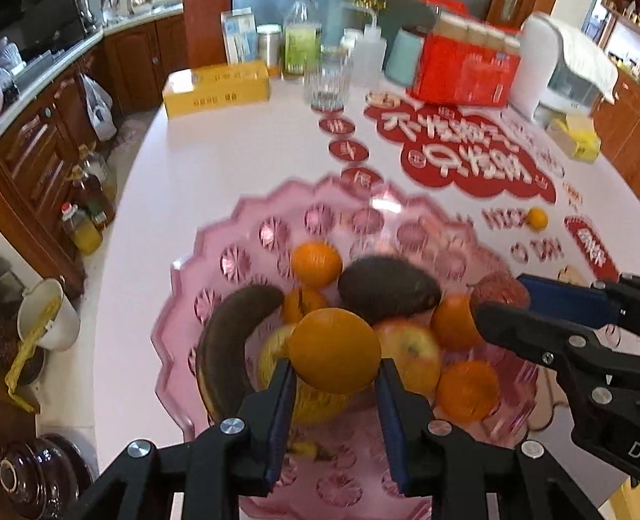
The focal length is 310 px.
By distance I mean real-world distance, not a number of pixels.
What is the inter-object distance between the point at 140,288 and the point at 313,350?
24.6cm

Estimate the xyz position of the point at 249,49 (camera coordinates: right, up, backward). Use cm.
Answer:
(-14.0, 41.8, -50.7)

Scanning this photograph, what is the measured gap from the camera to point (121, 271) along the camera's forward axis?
0.284 metres

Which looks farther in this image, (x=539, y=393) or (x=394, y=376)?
(x=539, y=393)

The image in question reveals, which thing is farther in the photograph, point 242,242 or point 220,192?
point 220,192

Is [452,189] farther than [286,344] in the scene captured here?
Yes

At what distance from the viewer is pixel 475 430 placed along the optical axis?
17.4 cm

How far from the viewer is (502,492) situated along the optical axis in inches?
2.12

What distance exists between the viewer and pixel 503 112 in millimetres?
599

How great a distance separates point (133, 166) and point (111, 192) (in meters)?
1.151

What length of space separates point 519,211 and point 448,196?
0.122 meters

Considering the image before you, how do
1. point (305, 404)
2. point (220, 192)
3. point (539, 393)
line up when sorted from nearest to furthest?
point (305, 404), point (539, 393), point (220, 192)

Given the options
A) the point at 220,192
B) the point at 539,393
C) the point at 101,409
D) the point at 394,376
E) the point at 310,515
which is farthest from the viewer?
the point at 220,192

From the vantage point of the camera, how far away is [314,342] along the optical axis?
104 mm

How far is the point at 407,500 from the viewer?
142 mm

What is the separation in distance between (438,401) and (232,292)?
172 mm

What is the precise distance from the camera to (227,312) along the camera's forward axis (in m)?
0.200

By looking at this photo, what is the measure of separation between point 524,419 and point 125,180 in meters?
1.736

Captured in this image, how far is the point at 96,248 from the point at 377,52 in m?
1.314

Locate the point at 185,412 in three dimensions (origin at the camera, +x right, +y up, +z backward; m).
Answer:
(-0.083, -0.091, -0.162)

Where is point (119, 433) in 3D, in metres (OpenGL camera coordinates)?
(-0.172, -0.140, -0.194)

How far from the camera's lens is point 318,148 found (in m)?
0.414

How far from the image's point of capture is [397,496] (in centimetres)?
14.6
